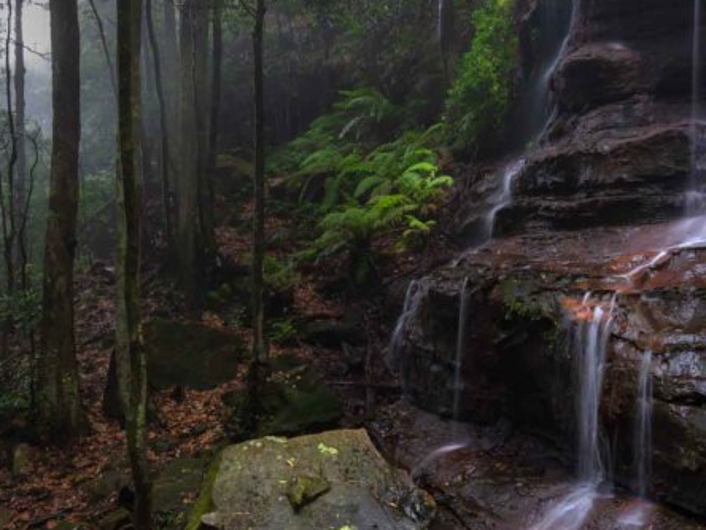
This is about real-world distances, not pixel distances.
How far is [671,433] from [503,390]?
268 centimetres

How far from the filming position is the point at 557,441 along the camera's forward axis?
6983 mm

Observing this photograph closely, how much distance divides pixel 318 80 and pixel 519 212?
495 inches

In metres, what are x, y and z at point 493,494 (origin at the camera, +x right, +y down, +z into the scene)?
(1.50, 2.44, 6.59)

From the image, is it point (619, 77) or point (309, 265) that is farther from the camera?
point (309, 265)

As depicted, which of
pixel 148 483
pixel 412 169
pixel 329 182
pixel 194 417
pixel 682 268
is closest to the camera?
pixel 148 483

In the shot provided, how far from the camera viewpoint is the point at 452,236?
11544 mm

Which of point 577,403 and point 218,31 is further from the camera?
point 218,31

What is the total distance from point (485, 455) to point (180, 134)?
9175mm

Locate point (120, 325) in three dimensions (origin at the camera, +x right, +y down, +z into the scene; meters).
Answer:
(-2.44, 0.64, 6.66)

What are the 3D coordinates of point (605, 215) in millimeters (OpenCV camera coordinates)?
(3704, -719, 9246)

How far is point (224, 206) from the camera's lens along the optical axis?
17.0m

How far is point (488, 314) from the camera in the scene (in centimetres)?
813

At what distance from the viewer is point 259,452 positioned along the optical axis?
6.04m

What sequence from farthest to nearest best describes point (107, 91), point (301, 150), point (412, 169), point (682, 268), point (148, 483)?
point (107, 91) > point (301, 150) > point (412, 169) > point (682, 268) > point (148, 483)

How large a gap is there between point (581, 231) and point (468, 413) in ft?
10.5

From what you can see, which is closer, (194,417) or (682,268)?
(682,268)

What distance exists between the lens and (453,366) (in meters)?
8.70

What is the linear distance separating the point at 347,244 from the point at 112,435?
17.0ft

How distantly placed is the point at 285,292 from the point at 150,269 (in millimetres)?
4850

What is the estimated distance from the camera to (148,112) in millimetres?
27927

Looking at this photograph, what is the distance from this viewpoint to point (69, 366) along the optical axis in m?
9.47

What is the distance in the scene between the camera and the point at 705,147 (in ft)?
29.4
